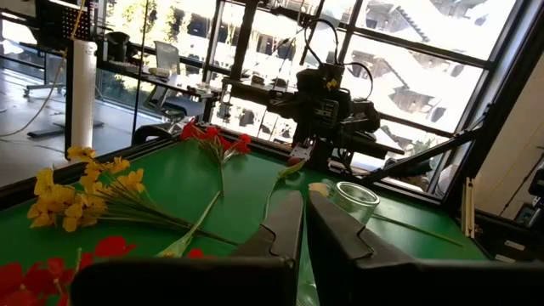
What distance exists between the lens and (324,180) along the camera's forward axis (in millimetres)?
728

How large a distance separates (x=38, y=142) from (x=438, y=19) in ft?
14.160

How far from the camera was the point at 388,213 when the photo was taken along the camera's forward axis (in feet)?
2.102

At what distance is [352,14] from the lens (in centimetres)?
324.1

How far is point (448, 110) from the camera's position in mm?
3392

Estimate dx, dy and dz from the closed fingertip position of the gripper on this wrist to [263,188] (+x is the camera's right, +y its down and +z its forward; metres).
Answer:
(-0.034, 0.050, 0.480)

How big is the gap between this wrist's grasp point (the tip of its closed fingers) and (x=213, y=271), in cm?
7.7

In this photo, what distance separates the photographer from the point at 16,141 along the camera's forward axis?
235.6 centimetres

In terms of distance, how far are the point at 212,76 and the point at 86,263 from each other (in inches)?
138.84

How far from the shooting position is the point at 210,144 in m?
0.689

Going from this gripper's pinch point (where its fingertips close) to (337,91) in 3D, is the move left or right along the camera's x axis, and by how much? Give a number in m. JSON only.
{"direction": "right", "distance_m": 0.137}

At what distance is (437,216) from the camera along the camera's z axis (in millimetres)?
705

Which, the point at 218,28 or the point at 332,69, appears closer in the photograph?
the point at 332,69

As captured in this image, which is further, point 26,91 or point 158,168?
point 26,91

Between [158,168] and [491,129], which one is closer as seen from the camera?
[158,168]

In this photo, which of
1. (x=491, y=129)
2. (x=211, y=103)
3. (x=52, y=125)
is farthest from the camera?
(x=52, y=125)

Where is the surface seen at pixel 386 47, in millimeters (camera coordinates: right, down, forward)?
(1342, -1307, 3280)

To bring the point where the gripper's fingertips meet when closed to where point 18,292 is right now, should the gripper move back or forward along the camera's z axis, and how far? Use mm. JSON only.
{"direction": "forward", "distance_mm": 132}

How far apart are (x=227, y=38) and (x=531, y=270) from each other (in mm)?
3776

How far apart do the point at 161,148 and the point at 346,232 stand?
2.094 feet

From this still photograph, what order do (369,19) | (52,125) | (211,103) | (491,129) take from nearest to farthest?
(491,129) → (211,103) → (52,125) → (369,19)

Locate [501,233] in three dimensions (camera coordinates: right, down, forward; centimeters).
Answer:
(61.1, 20.8, 73.4)

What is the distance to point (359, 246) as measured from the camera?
6.2cm

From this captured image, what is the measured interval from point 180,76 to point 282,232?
281.1cm

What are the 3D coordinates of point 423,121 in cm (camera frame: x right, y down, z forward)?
(188.1, -44.1, 344.8)

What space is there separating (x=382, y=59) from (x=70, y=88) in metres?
3.174

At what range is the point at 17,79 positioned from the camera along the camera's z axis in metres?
3.527
